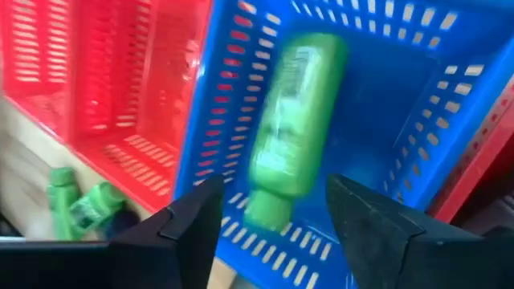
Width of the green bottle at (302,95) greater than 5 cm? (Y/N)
N.
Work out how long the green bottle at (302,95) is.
Roughly 10.5 cm.
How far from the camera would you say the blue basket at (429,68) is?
Roughly 13.1 cm.
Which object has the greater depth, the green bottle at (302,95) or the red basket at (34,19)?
The red basket.
